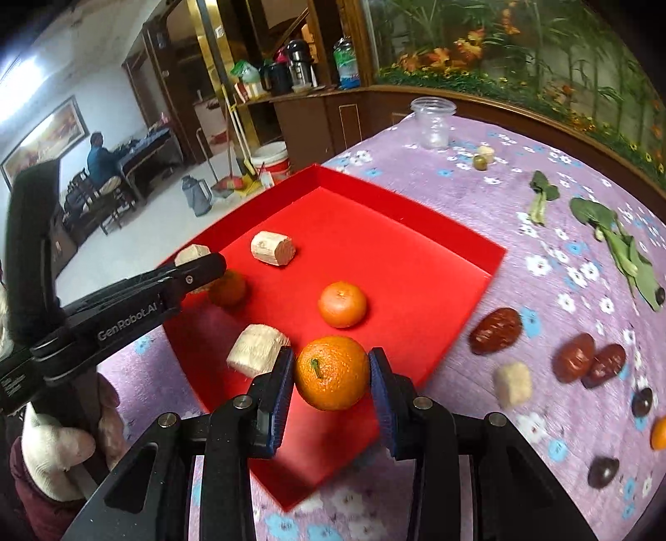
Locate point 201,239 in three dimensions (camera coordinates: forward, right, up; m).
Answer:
(0.235, -0.130, 0.049)

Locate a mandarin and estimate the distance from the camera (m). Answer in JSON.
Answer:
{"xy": [332, 373], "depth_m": 0.101}

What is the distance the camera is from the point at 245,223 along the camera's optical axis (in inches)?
10.39

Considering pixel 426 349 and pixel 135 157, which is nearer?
pixel 426 349

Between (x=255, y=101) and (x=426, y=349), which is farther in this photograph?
(x=255, y=101)

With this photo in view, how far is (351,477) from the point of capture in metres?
0.123

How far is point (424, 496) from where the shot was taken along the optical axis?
0.130 ft

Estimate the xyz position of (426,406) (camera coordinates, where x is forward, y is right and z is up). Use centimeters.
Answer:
(7.3, 3.2, -3.9)

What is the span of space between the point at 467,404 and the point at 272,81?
5.750ft

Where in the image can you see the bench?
(541,416)

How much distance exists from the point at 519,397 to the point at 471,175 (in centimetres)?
31.2

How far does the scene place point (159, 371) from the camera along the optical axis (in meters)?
0.186

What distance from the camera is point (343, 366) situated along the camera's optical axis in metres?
0.102

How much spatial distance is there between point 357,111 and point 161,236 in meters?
1.869

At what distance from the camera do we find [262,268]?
9.23 inches

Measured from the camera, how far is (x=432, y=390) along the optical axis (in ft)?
0.490

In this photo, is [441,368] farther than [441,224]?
No

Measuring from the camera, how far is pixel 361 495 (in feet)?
0.375

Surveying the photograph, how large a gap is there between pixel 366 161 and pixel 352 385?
0.354 m
